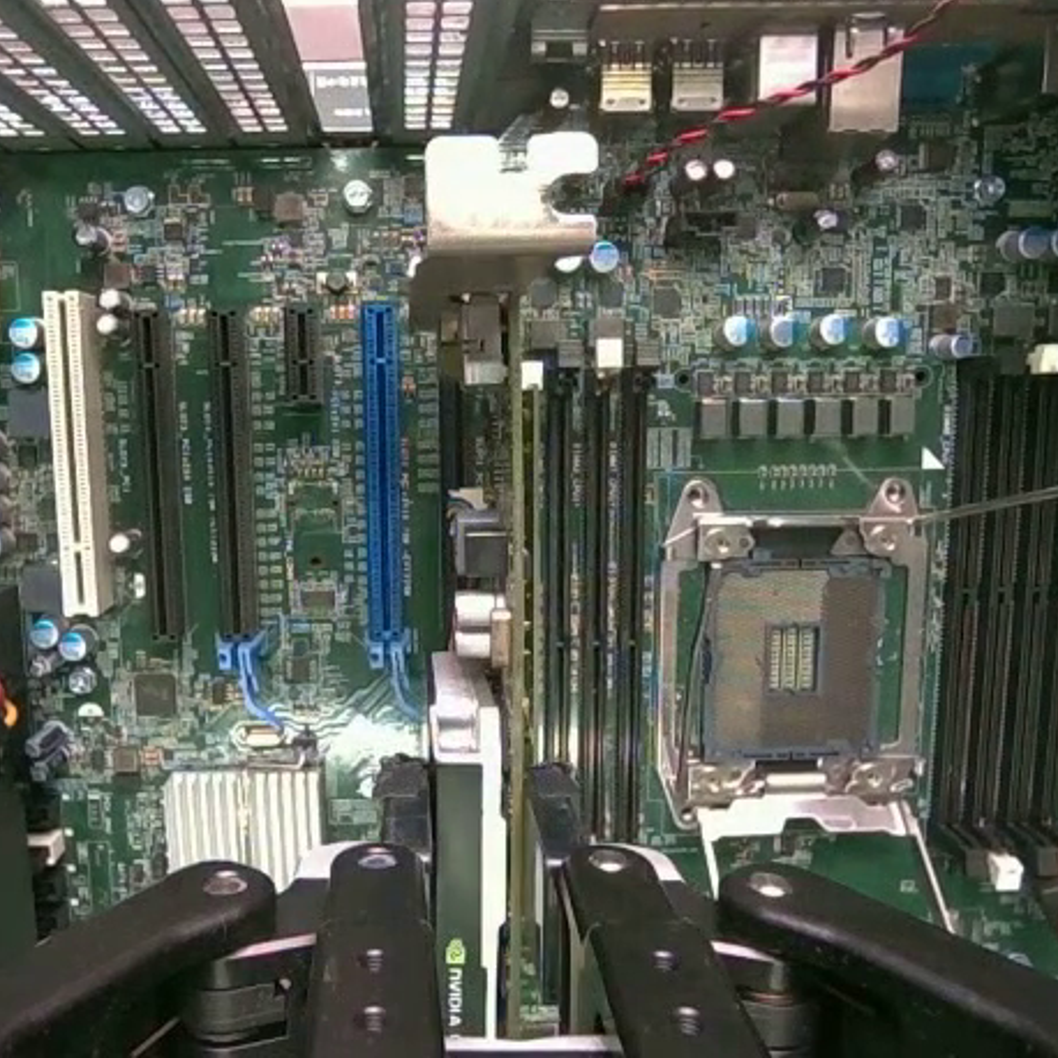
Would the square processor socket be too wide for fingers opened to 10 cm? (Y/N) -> N
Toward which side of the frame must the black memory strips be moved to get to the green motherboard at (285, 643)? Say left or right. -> left
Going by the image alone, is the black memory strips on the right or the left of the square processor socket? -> left
